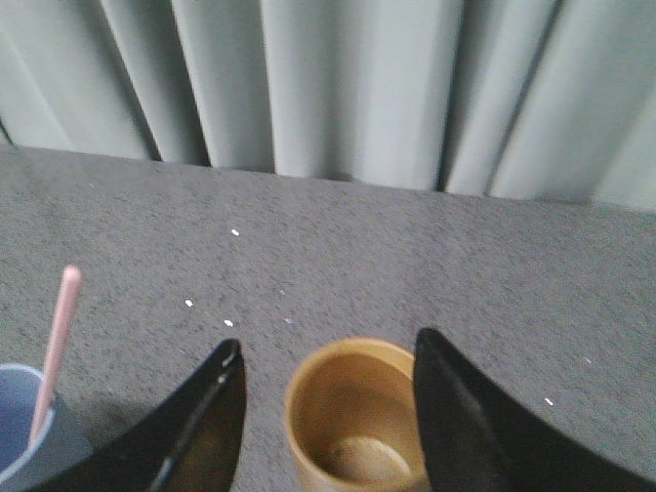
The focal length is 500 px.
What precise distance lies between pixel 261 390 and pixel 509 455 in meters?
0.349

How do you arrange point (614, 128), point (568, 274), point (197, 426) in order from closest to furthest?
point (197, 426)
point (568, 274)
point (614, 128)

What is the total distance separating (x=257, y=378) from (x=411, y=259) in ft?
0.599

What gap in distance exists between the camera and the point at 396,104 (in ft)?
1.620

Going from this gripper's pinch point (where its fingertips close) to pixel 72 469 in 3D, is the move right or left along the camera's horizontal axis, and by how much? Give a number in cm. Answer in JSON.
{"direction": "left", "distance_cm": 3.6}

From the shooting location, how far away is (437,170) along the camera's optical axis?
1.802 ft

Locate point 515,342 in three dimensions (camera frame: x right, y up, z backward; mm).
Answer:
(156, -89, -415)

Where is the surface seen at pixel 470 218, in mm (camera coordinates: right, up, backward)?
(150, 16, -519)

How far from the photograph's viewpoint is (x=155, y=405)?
0.393m

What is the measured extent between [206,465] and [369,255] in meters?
0.415

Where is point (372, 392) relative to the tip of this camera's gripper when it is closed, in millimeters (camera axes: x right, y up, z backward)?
(25, -60, -177)

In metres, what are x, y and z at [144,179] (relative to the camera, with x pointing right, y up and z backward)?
(-0.212, 0.063, -0.593)

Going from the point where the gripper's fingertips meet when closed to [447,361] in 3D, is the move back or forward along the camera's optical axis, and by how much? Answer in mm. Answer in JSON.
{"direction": "back", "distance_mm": 21}

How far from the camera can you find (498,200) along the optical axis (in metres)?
0.537

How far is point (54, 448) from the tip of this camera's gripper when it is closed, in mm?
233

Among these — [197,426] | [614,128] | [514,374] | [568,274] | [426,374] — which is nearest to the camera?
[197,426]

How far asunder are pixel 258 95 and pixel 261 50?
5.2 centimetres

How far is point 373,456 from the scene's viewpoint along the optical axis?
0.337m

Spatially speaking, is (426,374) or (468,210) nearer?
(426,374)

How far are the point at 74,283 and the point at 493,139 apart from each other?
1.331ft

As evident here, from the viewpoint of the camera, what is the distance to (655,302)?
1.434 feet

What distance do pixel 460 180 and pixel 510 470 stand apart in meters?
0.501

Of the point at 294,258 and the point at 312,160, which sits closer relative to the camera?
the point at 294,258

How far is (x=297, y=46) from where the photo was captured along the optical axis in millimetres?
476

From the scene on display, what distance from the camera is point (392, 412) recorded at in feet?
0.988

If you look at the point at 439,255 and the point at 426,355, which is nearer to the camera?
the point at 426,355

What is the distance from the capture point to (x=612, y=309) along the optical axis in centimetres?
43.5
